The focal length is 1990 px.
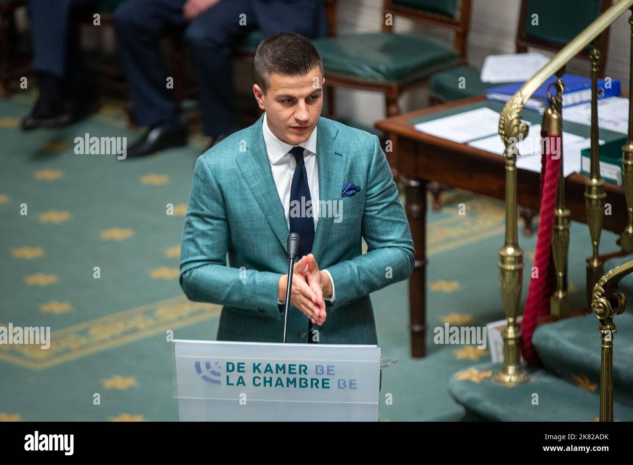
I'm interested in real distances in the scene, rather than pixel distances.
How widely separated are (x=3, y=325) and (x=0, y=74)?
21.0 ft

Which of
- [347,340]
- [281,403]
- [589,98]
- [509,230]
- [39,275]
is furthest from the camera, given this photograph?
[39,275]

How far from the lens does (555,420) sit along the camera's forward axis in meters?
5.92

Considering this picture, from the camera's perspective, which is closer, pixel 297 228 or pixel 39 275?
pixel 297 228

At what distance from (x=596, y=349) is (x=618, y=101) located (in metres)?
1.63

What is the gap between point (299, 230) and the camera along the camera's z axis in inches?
163

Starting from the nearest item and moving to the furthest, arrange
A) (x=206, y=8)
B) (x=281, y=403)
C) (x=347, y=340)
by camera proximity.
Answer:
(x=281, y=403), (x=347, y=340), (x=206, y=8)

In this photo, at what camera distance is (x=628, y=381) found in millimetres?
5934

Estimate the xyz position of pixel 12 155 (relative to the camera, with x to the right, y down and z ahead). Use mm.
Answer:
(-1889, -476, 12383)

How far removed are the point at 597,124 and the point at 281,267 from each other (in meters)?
2.12

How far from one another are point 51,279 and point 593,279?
3.41 metres

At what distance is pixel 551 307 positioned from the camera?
6594 mm

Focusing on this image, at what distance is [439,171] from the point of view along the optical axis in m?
7.17

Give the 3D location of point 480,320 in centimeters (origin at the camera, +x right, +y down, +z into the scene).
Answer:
(68, 36, 823)

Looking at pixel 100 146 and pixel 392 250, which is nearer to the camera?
pixel 392 250

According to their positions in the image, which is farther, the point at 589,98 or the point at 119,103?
the point at 119,103

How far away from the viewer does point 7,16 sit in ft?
47.0

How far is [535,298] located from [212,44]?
513cm

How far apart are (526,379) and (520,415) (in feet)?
1.14

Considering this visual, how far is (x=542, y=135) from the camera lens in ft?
19.6

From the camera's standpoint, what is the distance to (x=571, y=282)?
8.78 meters

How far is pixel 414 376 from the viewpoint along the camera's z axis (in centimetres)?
755

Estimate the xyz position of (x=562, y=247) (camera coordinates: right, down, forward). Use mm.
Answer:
(776, 47, 6293)
